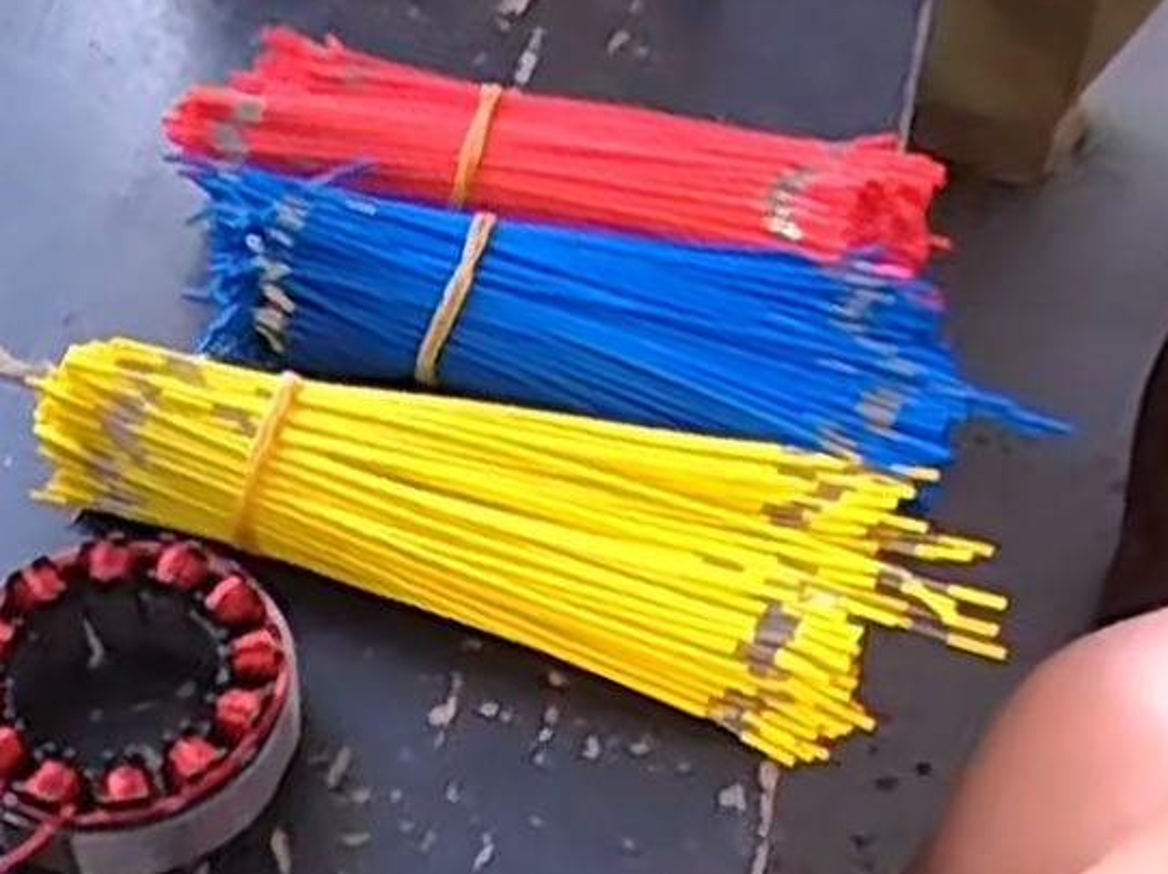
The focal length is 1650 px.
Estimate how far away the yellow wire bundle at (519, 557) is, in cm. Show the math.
Opposite edges: (53, 368), (1003, 656)
Actual span ≈ 28.6 cm
Span in the image = √((1003 - 53)² + (656 - 368)²) = 993 px
Distance from the camera = focal length × actual span / span in the image = 1650 × 28.6 / 993 = 47.5 cm
